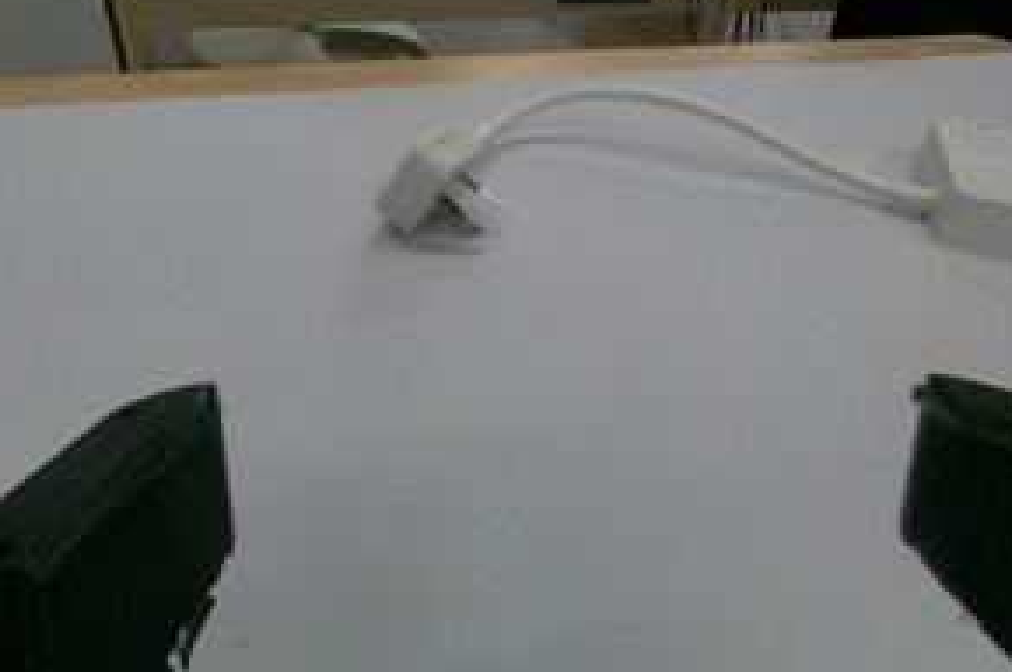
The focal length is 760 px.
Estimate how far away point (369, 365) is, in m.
0.23
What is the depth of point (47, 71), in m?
1.20
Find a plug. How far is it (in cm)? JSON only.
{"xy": [418, 190], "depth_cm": 27.7}
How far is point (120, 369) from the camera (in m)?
0.23
